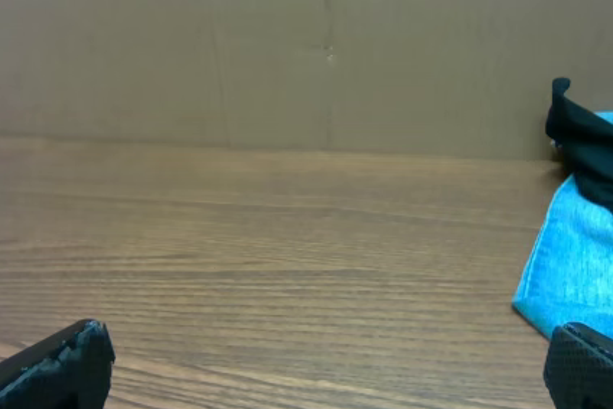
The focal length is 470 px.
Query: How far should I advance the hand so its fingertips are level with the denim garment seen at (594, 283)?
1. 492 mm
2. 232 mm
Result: 2
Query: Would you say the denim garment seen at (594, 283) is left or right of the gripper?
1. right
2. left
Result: 1
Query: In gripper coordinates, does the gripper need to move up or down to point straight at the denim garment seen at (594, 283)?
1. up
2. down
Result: 2
